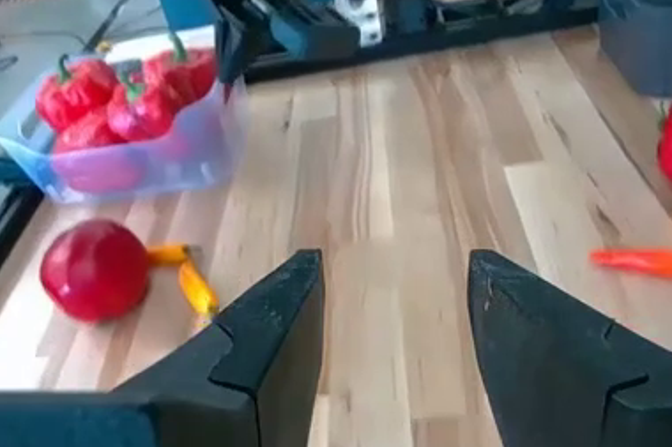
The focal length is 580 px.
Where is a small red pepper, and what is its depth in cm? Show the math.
Position in the image: (76, 89)
Edge pixels: (44, 120), (101, 62)
Apparent size = √((101 - 44)² + (120 - 62)²) = 81 px
Real size ≈ 7.3 cm
Depth = focal length × real size / apparent size = 580 × 7.3 / 81 = 52.3 cm
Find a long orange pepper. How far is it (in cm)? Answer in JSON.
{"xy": [671, 264], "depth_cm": 33.1}
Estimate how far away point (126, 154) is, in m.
0.47
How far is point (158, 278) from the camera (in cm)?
41.8
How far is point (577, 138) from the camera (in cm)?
44.8
